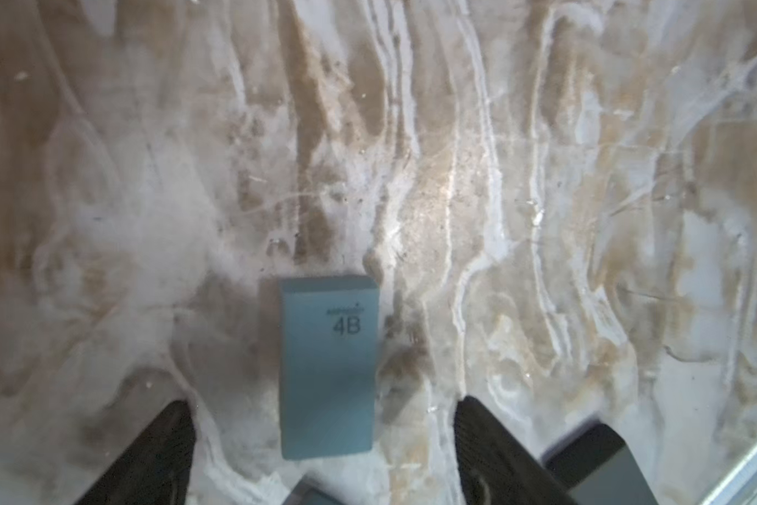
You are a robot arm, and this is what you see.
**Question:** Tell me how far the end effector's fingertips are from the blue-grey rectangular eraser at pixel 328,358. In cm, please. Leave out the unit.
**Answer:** 1.5

